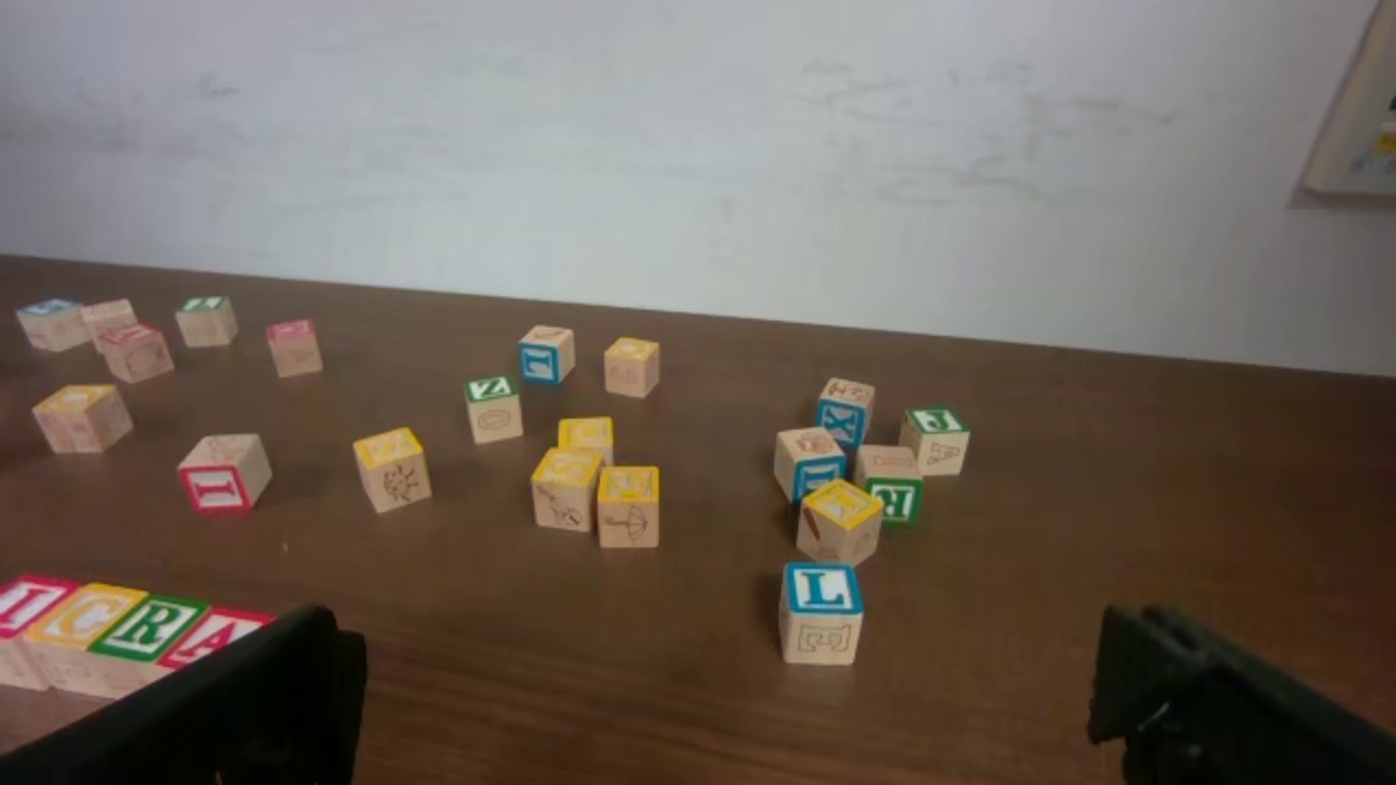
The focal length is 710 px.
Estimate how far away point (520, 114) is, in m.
0.58
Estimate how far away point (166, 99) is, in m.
0.63
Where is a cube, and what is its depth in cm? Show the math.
Position in the image: (389, 454)
Edge pixels: (382, 435), (405, 505)
Size in pixels = √((405 − 382)² + (505 − 435)²) = 74 px
Real size ≈ 4.1 cm
Distance = focal length × real size ÷ size in pixels = 710 × 4.1 ÷ 74 = 39.3 cm
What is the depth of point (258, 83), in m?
0.61
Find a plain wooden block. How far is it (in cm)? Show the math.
Position in the image: (627, 493)
Edge pixels: (629, 467), (629, 546)
Size in pixels = 546 − 467 = 79 px
Real size ≈ 4.0 cm
Distance = focal length × real size ÷ size in pixels = 710 × 4.0 ÷ 79 = 35.9 cm
